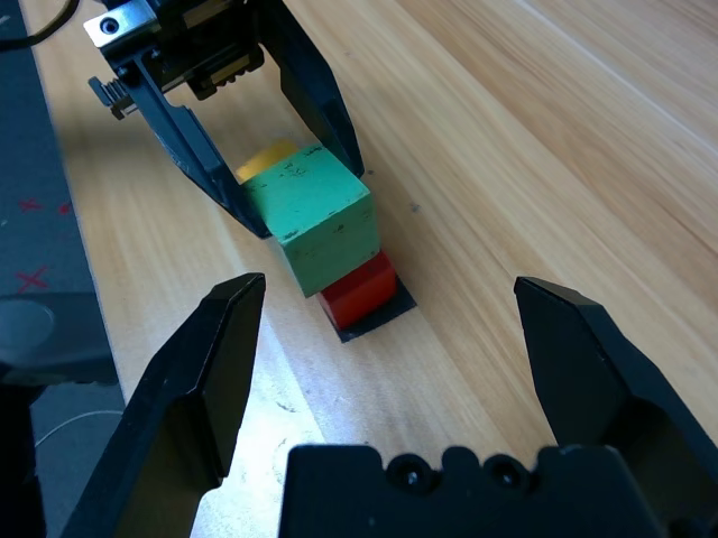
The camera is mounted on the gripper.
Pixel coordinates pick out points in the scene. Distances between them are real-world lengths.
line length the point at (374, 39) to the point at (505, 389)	315 mm.
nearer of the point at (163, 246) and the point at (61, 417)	The point at (163, 246).
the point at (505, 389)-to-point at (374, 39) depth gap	155 mm.
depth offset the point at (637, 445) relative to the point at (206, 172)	-85 mm.
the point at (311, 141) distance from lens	336 mm.
